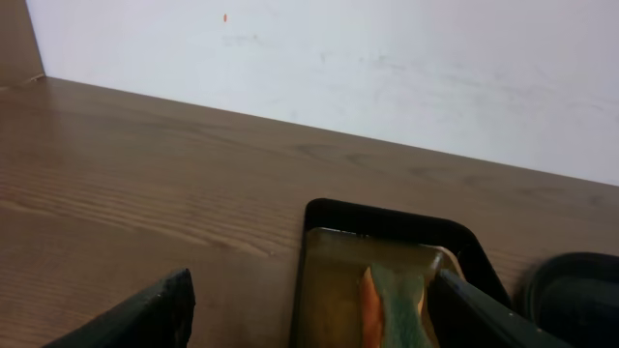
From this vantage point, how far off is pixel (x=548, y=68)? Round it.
53 cm
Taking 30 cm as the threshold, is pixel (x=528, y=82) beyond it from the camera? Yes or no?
Yes
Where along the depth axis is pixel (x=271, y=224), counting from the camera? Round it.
36 cm
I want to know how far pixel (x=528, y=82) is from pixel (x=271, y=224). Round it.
51 cm
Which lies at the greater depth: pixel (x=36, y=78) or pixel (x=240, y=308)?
Pixel (x=36, y=78)
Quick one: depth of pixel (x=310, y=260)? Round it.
32 cm
